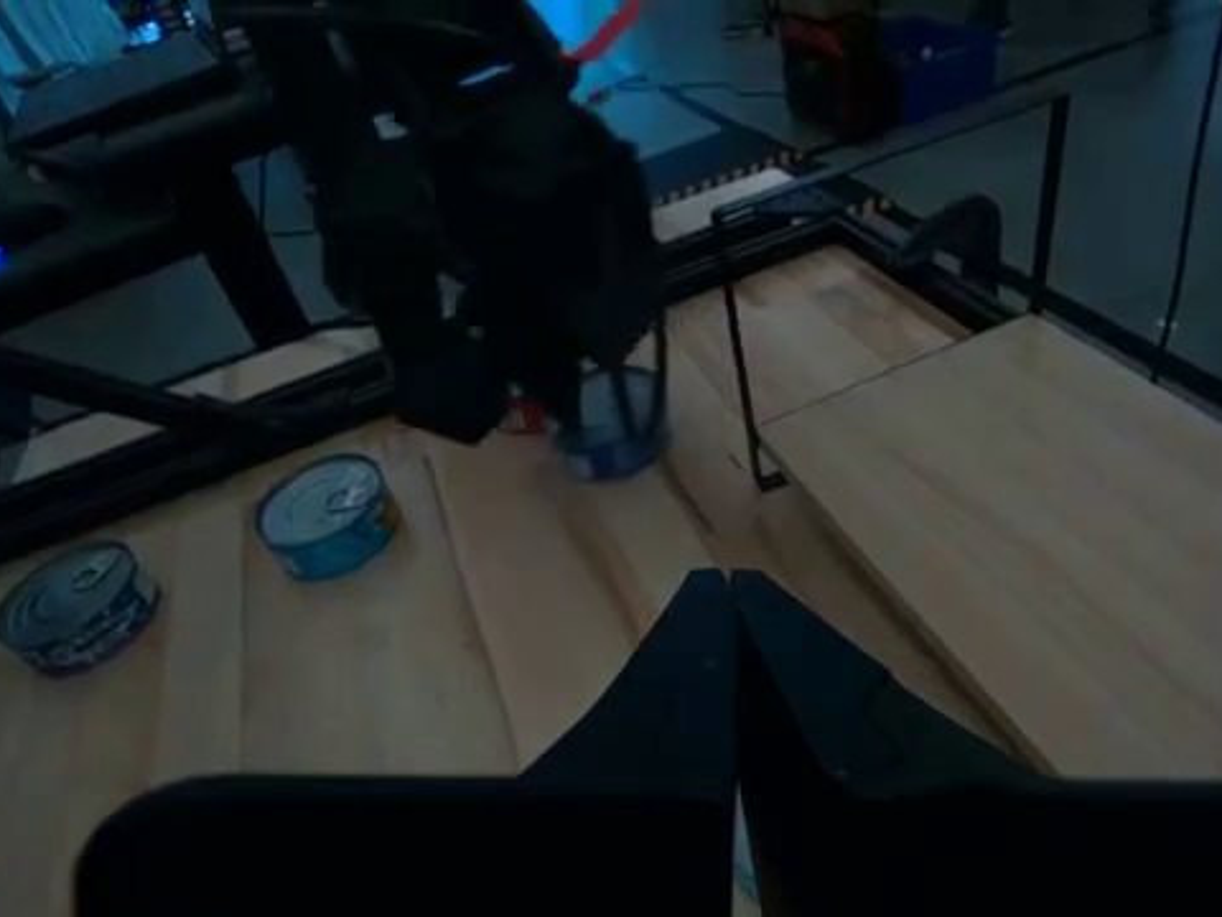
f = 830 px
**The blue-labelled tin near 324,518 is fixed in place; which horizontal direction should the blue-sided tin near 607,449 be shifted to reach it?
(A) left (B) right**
A

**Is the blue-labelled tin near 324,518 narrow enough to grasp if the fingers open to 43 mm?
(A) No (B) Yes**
A

